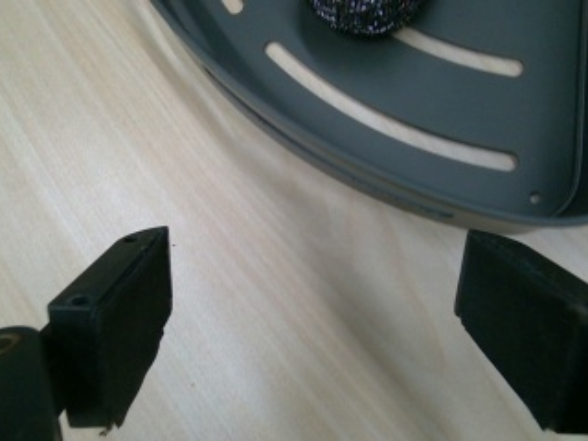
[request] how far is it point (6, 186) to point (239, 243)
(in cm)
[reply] ~11.8cm
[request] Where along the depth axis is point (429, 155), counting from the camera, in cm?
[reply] It's 17.2cm away.
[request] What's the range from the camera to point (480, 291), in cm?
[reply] 9.2cm from the camera.
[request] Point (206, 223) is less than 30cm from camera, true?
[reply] Yep
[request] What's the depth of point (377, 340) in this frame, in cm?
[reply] Looks like 16.8cm.
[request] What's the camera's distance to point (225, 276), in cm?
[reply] 17.5cm, roughly.
